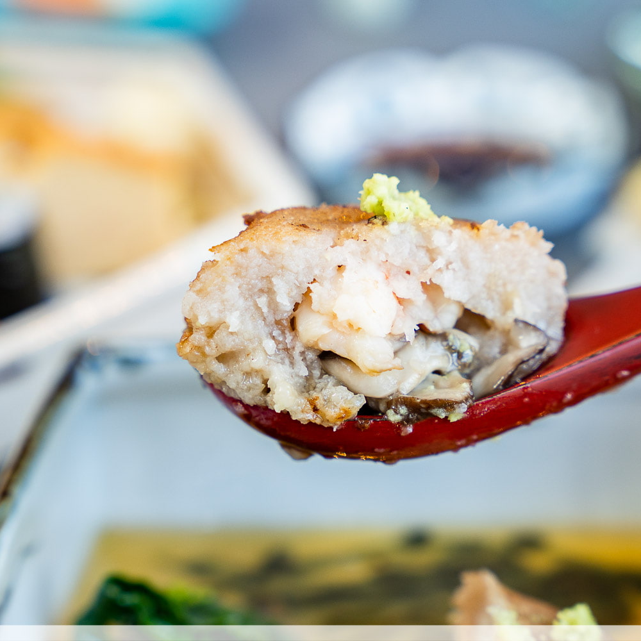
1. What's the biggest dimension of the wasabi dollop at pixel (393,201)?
1.1 centimeters
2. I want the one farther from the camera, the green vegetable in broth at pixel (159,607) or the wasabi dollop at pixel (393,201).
the green vegetable in broth
